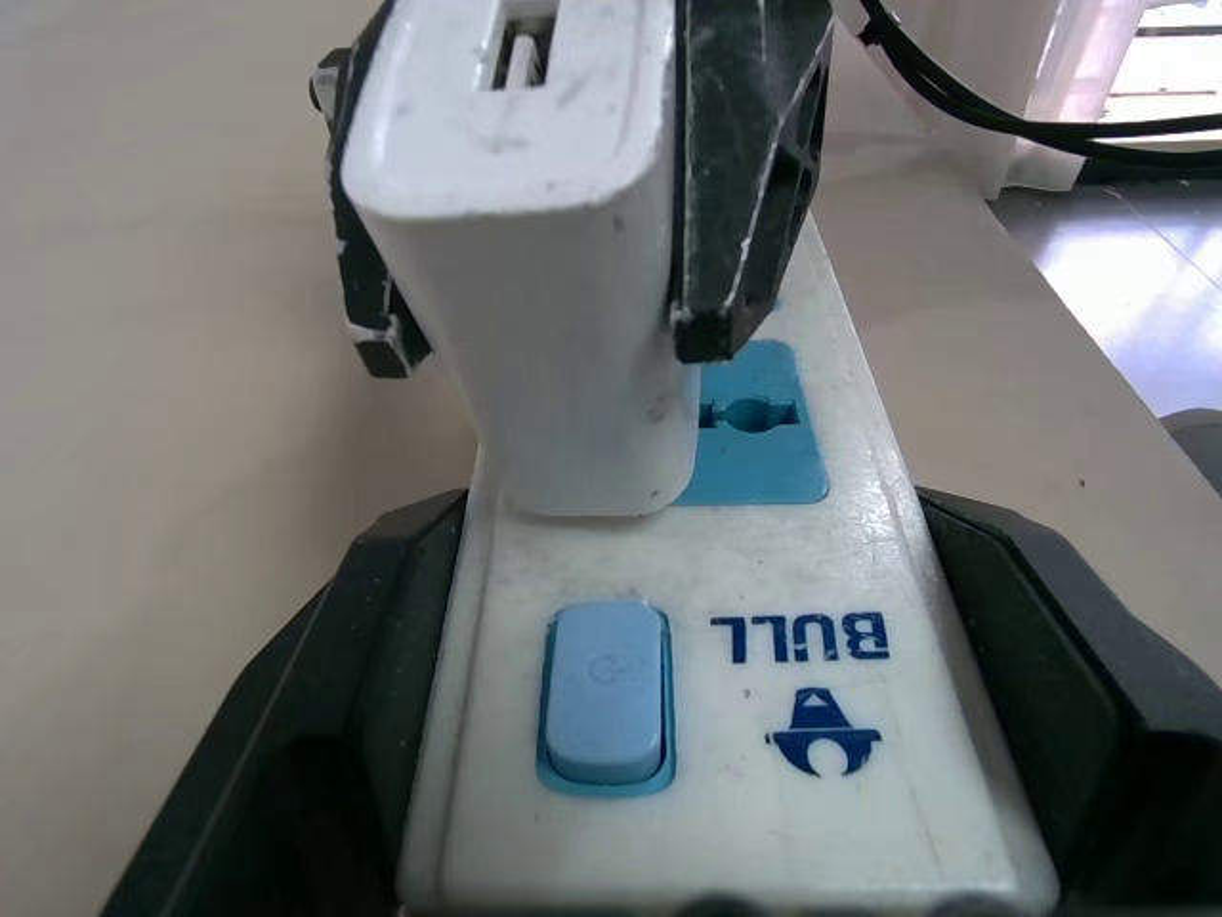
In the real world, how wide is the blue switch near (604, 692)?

about 12 mm

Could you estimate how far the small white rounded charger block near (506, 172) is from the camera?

about 52 mm

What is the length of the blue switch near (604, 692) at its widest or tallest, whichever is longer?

about 18 mm

